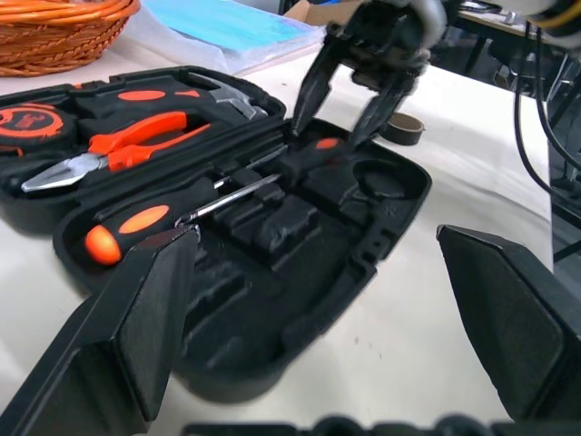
Question: Find the distance between the screwdriver @ [312, 154] and the point at [293, 285].
Answer: 5.1 inches.

Question: What is the depth value of the screwdriver @ [312, 154]?
Answer: 11.0 inches.

Question: Please compare the point at [467, 163] and the point at [266, 15] and say which is nearer to the camera.
Answer: The point at [467, 163].

